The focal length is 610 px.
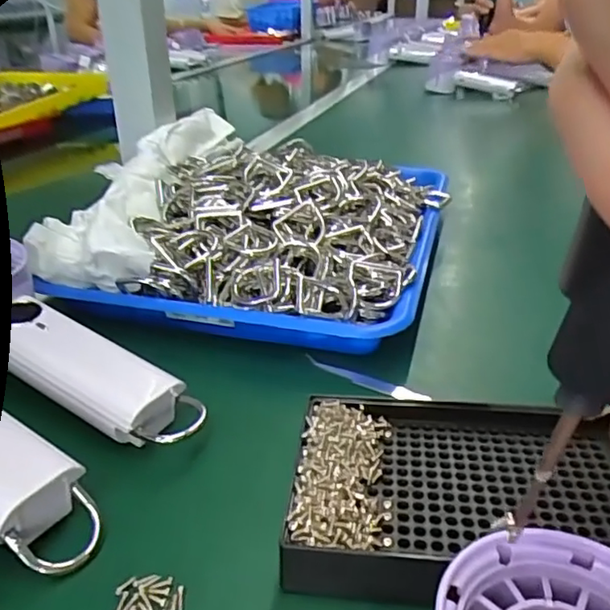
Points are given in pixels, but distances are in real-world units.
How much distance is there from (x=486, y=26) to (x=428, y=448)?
1.536 metres

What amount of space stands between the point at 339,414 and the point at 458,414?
0.055 m

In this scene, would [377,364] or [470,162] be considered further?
[470,162]

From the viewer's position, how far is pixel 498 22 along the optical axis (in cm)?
157.1

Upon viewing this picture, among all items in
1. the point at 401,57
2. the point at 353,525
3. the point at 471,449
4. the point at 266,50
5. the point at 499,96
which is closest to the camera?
the point at 353,525

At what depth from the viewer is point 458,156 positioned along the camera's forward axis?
128.8 cm

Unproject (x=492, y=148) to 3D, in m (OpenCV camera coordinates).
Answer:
(0.393, -0.329, 1.276)

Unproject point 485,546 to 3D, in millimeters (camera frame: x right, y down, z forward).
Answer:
(50, 66, 167)

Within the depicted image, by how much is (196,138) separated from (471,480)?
1.364ft

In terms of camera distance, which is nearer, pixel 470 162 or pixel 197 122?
pixel 197 122

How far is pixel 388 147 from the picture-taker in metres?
1.252

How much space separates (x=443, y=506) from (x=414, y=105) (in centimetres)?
109.5

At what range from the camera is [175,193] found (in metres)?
0.447

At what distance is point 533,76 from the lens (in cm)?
126.6

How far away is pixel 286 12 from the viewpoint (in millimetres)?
2249

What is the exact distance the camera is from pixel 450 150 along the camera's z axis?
50.62 inches

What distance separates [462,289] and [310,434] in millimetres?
229

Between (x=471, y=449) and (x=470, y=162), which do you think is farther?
(x=470, y=162)

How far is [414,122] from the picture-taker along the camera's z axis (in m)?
1.224

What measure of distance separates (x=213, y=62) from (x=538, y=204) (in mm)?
959

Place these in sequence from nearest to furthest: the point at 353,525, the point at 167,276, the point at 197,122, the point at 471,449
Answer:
1. the point at 353,525
2. the point at 471,449
3. the point at 167,276
4. the point at 197,122

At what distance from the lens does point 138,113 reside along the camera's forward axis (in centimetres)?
53.9

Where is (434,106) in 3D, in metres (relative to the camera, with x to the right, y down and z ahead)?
(0.259, -0.395, 1.209)
